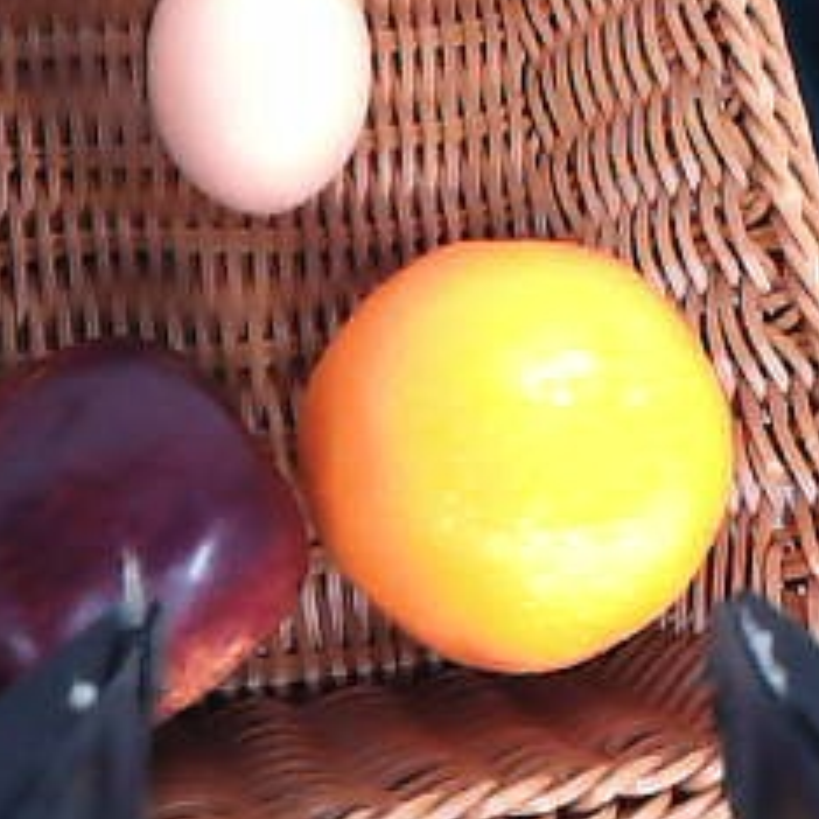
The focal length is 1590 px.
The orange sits 26.4 centimeters from the camera.
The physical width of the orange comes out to 7.4 centimeters.
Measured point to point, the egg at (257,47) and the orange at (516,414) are 8.7 centimeters apart.
